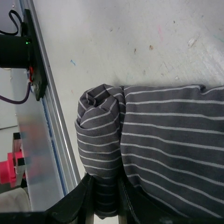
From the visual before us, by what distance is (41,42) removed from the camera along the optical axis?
0.316 meters

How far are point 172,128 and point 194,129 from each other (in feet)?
0.037

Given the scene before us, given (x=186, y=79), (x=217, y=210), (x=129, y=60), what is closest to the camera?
(x=217, y=210)

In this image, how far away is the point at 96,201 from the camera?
0.111 metres

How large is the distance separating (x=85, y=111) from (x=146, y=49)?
0.055 meters

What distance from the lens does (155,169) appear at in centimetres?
9.5

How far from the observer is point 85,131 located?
115 millimetres

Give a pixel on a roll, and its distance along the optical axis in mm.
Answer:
(99, 136), 111 mm

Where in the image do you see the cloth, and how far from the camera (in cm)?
(184,144), 8.6 cm

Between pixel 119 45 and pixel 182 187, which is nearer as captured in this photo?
pixel 182 187

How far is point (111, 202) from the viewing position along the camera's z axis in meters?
0.111

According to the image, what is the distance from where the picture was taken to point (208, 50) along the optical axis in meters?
0.083

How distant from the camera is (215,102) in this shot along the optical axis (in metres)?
0.076

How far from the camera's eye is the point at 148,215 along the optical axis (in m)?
0.069

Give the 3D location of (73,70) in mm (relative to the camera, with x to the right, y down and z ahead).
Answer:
(-47, -50, 222)

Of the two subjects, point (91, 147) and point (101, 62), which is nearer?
point (91, 147)

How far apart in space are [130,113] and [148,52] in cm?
3.9

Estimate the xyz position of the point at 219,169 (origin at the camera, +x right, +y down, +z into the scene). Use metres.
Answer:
(0.044, 0.024, 0.075)

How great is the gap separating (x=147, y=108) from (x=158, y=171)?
0.035 meters
